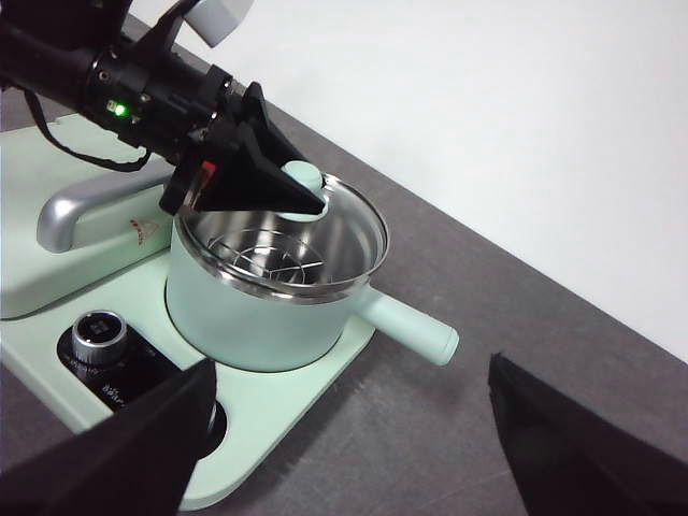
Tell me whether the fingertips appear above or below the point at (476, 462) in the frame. above
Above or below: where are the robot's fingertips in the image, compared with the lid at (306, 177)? below
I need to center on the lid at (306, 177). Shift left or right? left
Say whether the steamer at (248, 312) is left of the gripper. yes
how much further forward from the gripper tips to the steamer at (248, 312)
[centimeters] 18.3 cm
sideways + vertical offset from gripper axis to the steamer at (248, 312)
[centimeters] left: 7.0 cm, then down: 7.9 cm
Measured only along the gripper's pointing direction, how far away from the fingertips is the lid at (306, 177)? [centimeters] 23.7 cm
